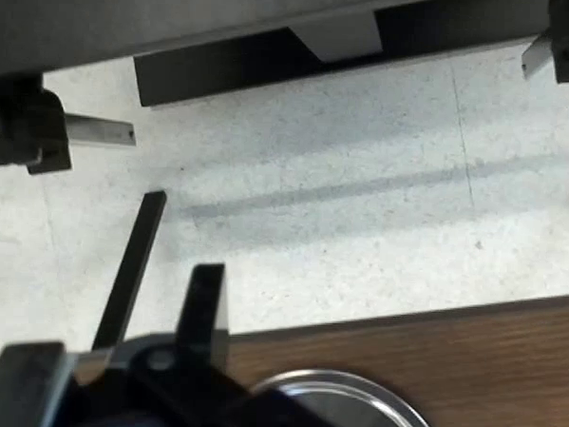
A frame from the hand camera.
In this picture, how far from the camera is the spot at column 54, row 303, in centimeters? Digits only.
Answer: 112
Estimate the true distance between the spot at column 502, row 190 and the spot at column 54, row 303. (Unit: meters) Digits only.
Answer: 0.71
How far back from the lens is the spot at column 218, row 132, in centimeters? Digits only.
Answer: 106
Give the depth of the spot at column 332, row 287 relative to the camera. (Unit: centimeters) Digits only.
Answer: 104
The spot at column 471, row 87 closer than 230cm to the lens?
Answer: yes
